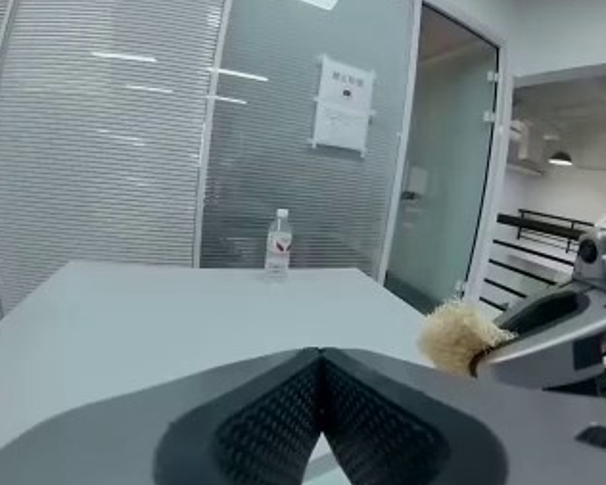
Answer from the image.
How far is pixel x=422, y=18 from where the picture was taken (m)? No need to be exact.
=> 1.48 m.
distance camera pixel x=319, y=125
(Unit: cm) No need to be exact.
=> 138 cm.
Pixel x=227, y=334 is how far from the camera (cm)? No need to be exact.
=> 57 cm.
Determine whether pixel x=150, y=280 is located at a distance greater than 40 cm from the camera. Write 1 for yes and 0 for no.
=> 1
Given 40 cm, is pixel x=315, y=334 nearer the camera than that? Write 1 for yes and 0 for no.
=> 0
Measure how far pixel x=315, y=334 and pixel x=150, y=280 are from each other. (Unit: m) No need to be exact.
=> 0.47 m.
